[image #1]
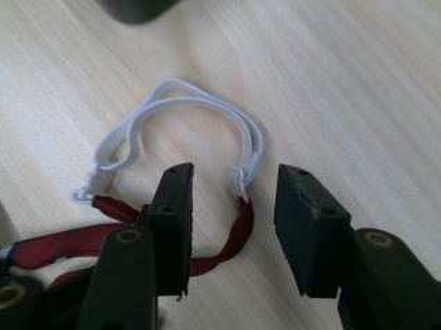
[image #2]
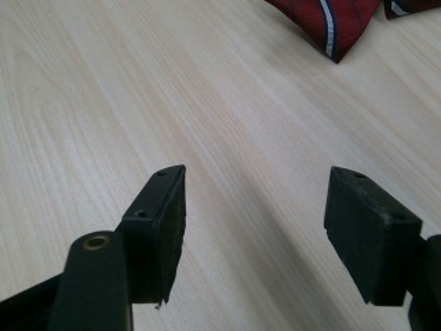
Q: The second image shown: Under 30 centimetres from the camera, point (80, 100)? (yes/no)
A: Yes
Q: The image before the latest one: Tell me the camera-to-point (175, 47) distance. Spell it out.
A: Thirteen centimetres
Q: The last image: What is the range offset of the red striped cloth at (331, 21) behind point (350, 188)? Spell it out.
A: Eight centimetres
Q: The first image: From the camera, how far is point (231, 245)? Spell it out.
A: Thirteen centimetres
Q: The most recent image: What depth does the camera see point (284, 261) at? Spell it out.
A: Fourteen centimetres
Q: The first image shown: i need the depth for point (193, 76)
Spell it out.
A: Thirteen centimetres
